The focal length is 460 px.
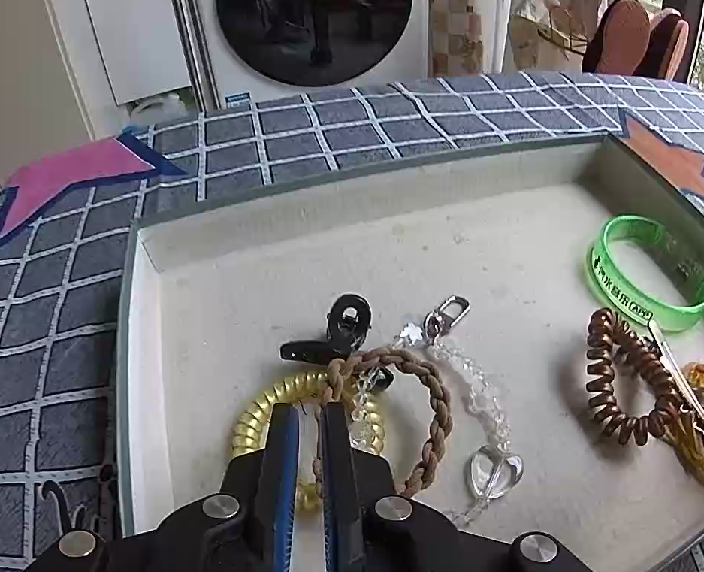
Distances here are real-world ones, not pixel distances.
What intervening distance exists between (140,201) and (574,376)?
0.269m

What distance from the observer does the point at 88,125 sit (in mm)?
783

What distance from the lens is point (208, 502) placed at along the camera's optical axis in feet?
0.252

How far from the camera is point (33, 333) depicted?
206mm

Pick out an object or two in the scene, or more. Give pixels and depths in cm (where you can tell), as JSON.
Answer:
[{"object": "heart charm", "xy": [490, 470], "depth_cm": 14.9}, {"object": "brown braided bracelet", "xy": [430, 385]}, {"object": "yellow coil hair tie", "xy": [258, 412]}]

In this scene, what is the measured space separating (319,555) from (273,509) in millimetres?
74

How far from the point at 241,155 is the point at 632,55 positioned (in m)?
0.792

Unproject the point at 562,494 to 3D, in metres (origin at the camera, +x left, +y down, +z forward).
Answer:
(-0.077, 0.073, 0.143)

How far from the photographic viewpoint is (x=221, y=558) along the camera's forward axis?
67 mm

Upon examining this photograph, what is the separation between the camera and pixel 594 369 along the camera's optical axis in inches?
6.37

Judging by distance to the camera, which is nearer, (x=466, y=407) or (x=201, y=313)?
(x=466, y=407)

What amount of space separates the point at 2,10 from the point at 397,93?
0.759 meters

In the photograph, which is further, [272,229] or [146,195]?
[146,195]

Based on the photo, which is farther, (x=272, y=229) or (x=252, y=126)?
(x=252, y=126)

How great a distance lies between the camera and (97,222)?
10.50 inches

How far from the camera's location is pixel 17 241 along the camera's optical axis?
0.261 meters

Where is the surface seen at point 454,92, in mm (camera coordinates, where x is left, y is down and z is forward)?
(-91, -165, 369)

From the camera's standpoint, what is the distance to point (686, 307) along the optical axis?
181mm
